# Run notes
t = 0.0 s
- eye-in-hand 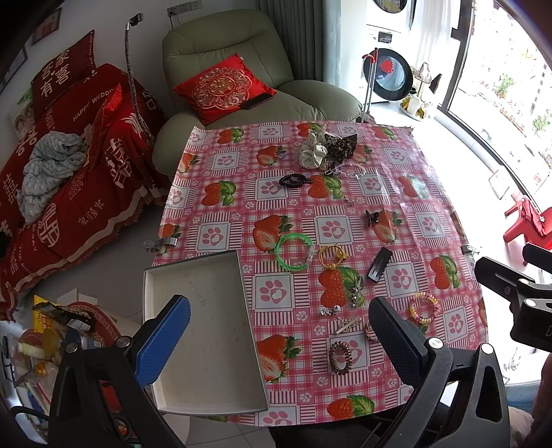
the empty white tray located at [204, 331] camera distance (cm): 34.3
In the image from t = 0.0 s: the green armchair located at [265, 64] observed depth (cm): 98.6
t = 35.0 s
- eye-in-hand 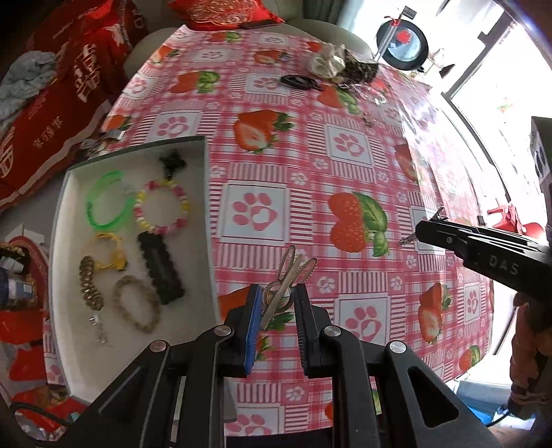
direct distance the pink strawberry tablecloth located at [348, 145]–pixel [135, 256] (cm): 31.3
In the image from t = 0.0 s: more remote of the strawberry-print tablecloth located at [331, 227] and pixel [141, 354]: strawberry-print tablecloth located at [331, 227]
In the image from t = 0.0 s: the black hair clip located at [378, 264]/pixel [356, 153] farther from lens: pixel [356, 153]
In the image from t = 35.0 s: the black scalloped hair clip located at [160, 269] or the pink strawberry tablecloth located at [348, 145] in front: black scalloped hair clip
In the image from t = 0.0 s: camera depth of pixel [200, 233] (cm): 45.4
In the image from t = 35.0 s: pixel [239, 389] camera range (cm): 17.4
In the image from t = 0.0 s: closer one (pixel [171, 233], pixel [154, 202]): pixel [171, 233]
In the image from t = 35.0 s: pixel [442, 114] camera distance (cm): 41.1
